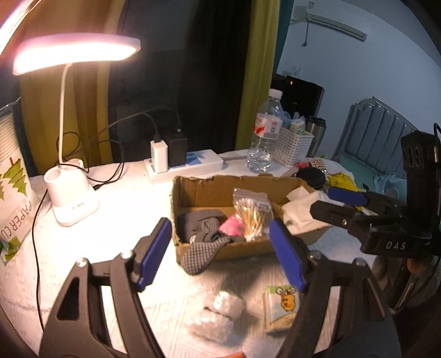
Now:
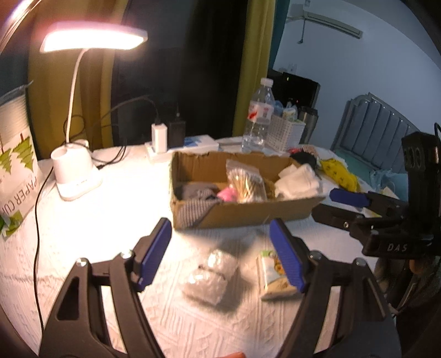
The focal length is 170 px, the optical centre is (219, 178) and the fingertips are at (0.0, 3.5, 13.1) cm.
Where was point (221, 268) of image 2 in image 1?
[227, 310]
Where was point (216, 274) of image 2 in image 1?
[223, 316]
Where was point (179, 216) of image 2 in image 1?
[183, 261]
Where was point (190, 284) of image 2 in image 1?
[196, 326]
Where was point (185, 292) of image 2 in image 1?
[191, 330]
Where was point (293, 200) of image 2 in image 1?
[304, 232]
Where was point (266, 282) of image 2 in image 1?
[272, 319]
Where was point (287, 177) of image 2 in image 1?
[297, 202]
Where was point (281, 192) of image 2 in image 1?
[290, 219]
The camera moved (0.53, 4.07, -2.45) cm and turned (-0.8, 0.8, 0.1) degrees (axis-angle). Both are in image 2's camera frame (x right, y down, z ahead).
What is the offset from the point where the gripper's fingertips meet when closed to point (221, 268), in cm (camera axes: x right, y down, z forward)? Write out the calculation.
Match in image 1: (227, 310)
Lens distortion: too large to triangulate
Depth ≈ 16.4 cm
Right of the camera ≈ 0.2 cm
Down from the camera ≈ 9.7 cm
From the fingertips = (right, down, depth) - fingertips = (0.2, 9.7, 16.4) - (0.0, 3.5, 13.1) = (0.2, 6.2, 3.3) cm
Would the fingertips close on that exact spot? no
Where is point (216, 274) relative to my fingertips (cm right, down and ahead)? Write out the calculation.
Match in image 1: (223, 316)
Lens distortion: too large to triangulate
Depth ≈ 15.9 cm
Right of the camera ≈ -0.3 cm
Down from the camera ≈ 10.2 cm
From the fingertips = (right, down, depth) - fingertips = (-0.3, 10.2, 15.9) - (0.0, 3.5, 13.1) = (-0.3, 6.7, 2.8) cm
Would the fingertips close on that exact spot? no
